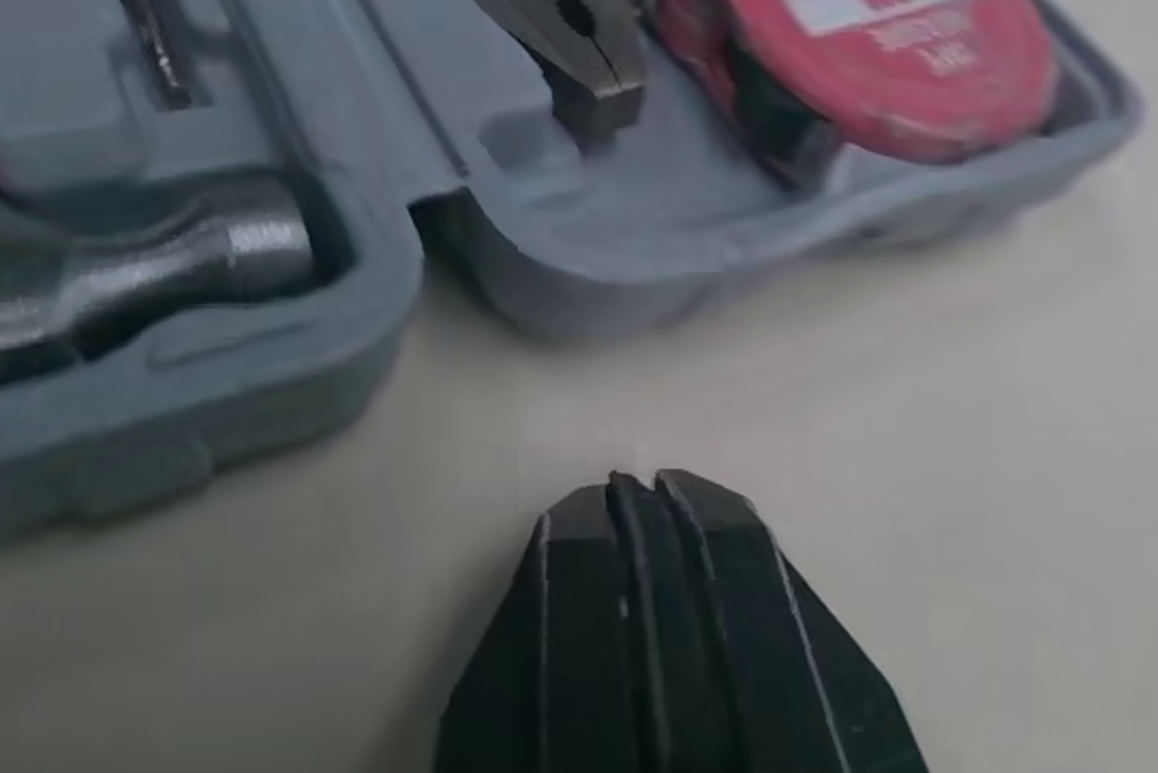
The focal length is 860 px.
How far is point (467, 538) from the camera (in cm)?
10.6
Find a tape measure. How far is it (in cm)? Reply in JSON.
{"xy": [840, 24], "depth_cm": 13.7}
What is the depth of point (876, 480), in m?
0.13
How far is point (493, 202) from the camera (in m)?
0.10
